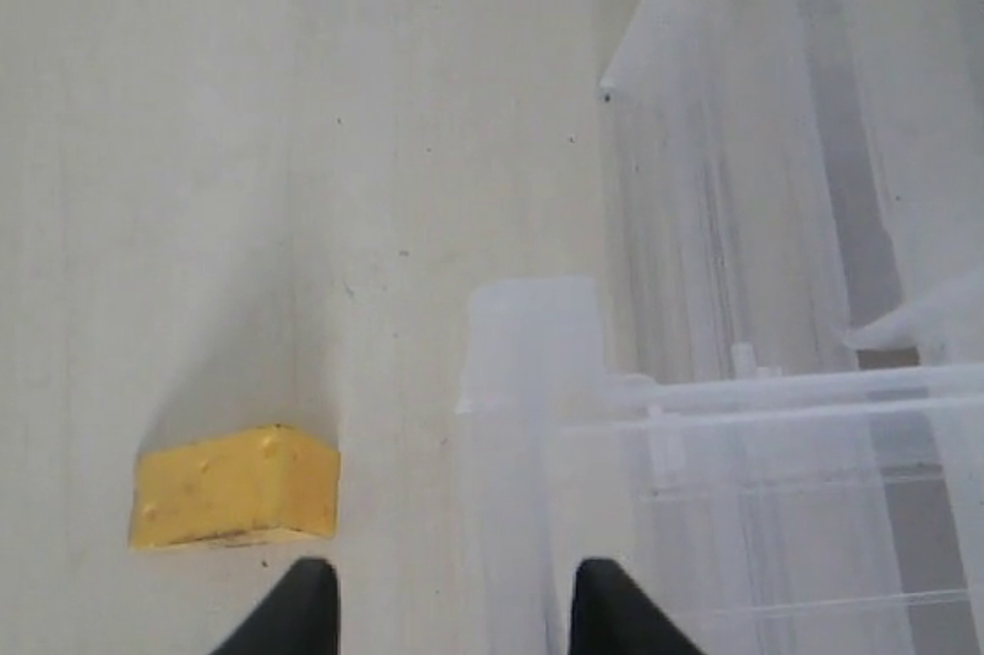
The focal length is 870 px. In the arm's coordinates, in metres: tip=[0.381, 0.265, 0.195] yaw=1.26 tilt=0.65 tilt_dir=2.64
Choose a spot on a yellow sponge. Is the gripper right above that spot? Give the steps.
Yellow sponge: at (262, 484)
Where the gripper would land: (372, 631)
Error right in the picture ≈ -0.040 m
Error up in the picture ≈ 0.045 m
Picture right, in the arm's axes = (cos(yaw), sin(yaw)) = (cos(1.26), sin(1.26)) = (0.306, 0.952)
Picture up, in the arm's axes = (-sin(yaw), cos(yaw)) = (-0.952, 0.306)
Move = error right × picture right + error up × picture up = -0.040 × (0.306, 0.952) + 0.045 × (-0.952, 0.306) = (-0.055, -0.024) m
New position = tip + move = (0.381, 0.265) + (-0.055, -0.024) = (0.326, 0.241) m
Length of the move = √((-0.055)² + (-0.024)²) = 0.060 m
Lined up (within 0.02 m)? 0.060 ≥ 0.02, so no
